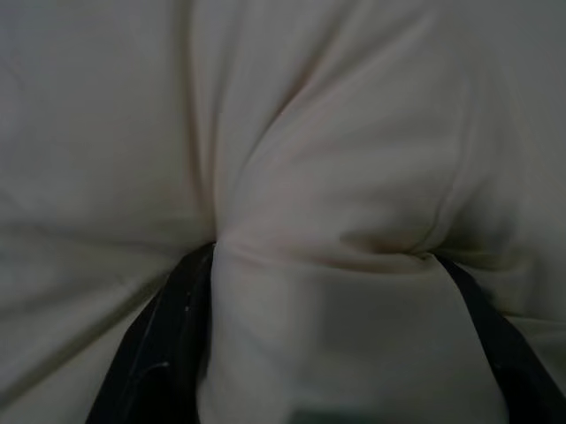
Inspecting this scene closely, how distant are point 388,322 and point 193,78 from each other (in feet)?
0.225

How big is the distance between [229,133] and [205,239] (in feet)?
0.093

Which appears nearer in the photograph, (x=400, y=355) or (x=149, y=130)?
(x=400, y=355)

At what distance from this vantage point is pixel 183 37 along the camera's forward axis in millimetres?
83

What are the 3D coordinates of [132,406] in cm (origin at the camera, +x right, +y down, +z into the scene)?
(-2.5, 3.4, 6.1)

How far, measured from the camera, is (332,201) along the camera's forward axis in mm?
72

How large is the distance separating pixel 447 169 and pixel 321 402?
0.053 meters

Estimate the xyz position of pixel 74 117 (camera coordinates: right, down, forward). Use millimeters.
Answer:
(-48, -21, 83)

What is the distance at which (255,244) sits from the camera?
0.237 ft

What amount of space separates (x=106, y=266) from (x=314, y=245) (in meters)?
0.054

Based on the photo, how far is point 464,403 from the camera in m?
0.064

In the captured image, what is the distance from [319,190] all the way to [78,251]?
0.197ft

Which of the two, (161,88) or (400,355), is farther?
(161,88)

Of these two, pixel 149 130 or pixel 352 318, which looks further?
pixel 149 130

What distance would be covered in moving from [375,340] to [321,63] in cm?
5.8

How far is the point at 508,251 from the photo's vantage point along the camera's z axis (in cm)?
9.2

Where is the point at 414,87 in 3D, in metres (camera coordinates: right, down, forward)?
(0.028, -0.026, 0.077)

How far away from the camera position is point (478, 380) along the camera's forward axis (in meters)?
0.066

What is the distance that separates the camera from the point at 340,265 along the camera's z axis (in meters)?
0.068

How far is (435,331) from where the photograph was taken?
67mm

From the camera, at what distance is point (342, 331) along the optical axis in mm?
63
